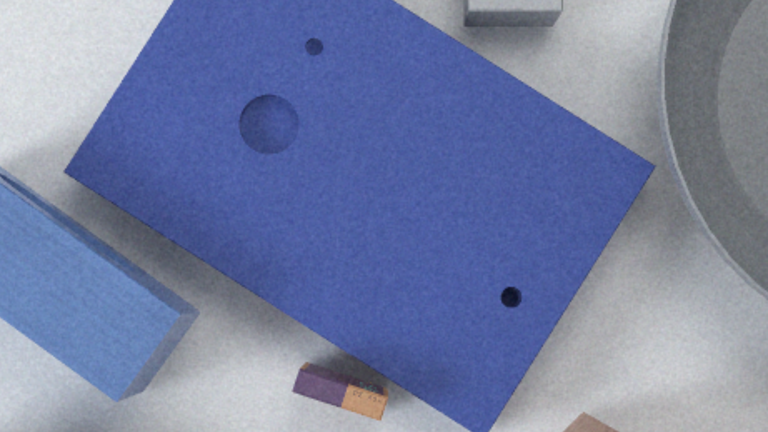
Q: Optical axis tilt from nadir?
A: roughly 3°
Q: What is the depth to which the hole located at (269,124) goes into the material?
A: roughly 0.3 in
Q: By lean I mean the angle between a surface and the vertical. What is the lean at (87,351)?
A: roughly 90°
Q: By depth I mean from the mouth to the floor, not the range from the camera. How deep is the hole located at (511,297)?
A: roughly 0.6 in
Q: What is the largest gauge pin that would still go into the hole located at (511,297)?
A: roughly 0.3 in
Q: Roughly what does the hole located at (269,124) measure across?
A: roughly 0.8 in
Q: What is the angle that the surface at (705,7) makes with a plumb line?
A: roughly 42°
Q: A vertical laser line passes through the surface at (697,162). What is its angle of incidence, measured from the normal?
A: roughly 48°
